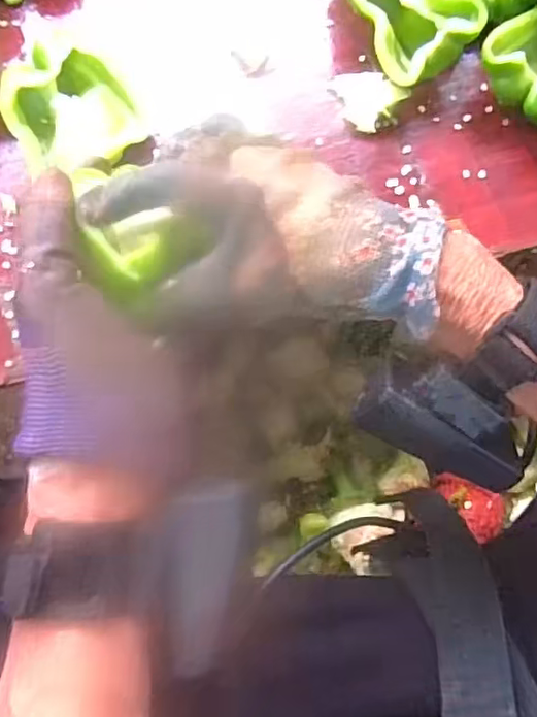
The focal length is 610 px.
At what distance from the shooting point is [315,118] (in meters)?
0.389

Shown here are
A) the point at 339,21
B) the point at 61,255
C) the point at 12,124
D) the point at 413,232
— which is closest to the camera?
the point at 413,232

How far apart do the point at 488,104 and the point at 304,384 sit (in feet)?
0.789

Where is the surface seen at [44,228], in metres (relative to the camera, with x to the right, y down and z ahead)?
(-0.097, -0.057, 0.267)

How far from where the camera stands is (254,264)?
247 millimetres

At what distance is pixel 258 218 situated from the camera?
0.240m

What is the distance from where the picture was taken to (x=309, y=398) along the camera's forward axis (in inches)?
18.88

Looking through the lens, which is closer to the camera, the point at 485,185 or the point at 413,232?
the point at 413,232

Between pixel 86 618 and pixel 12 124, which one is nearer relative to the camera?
pixel 86 618

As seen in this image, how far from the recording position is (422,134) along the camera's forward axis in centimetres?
38.7

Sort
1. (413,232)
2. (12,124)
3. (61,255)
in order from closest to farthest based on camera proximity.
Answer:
(413,232)
(61,255)
(12,124)

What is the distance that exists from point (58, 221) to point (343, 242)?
129 millimetres

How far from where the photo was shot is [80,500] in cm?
25.5

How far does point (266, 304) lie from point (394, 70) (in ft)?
0.690

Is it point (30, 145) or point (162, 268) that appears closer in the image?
point (162, 268)

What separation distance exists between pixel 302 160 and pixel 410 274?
0.068 metres

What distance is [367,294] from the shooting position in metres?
0.241

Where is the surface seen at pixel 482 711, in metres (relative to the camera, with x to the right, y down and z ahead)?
(0.094, 0.154, 0.278)

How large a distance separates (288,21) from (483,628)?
391 millimetres

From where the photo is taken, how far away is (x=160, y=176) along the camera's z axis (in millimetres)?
258

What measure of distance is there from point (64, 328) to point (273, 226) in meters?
0.097

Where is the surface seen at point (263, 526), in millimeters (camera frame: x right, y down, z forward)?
(-3, 124, 468)

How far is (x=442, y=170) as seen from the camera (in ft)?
1.246
